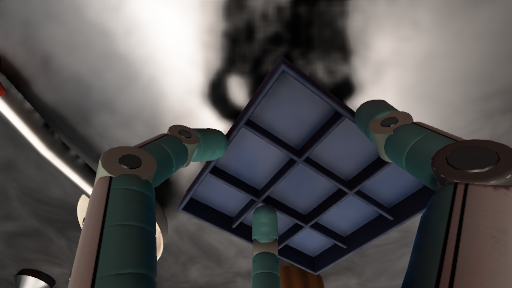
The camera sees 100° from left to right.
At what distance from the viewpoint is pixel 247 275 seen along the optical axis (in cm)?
24.6

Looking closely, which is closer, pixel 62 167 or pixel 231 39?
pixel 231 39

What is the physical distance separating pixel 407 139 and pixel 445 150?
13 mm

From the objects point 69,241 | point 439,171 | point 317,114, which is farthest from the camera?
point 69,241

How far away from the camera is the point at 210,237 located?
21.3 cm

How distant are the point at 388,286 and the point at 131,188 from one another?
11.52 inches

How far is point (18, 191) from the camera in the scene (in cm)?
19.5

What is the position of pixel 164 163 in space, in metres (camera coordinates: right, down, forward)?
(-0.037, 0.008, 0.086)

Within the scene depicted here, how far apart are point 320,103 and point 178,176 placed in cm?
12.2

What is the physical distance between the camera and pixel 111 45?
0.409 feet

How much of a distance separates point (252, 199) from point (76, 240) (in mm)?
208

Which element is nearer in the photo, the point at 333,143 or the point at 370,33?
the point at 370,33

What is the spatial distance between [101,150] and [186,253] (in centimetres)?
13.7

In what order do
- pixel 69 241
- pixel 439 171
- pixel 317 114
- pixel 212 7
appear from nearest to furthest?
pixel 439 171 < pixel 212 7 < pixel 317 114 < pixel 69 241

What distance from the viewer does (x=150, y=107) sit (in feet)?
0.47

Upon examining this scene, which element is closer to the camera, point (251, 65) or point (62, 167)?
point (251, 65)

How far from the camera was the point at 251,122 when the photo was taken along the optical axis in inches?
5.25

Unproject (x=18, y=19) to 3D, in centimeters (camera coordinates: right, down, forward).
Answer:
(-13.3, -7.0, 12.1)

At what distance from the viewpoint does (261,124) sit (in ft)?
0.45

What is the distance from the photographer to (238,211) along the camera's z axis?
182 mm

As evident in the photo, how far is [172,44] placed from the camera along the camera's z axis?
0.402 feet

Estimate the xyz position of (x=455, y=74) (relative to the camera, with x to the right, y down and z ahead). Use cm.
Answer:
(11.3, -3.9, 12.2)

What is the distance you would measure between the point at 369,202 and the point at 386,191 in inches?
0.74
